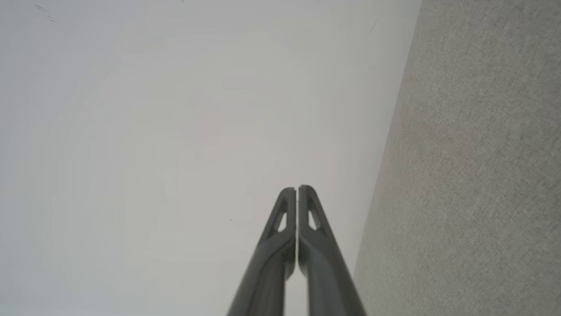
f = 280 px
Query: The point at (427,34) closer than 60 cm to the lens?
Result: yes
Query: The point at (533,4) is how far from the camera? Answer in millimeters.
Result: approximately 148 mm
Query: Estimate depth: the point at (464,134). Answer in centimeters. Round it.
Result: approximately 21 cm
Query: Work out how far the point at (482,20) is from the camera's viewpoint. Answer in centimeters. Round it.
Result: approximately 19 cm
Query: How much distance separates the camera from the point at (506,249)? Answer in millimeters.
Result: approximately 168 mm
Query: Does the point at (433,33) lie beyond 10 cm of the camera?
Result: yes
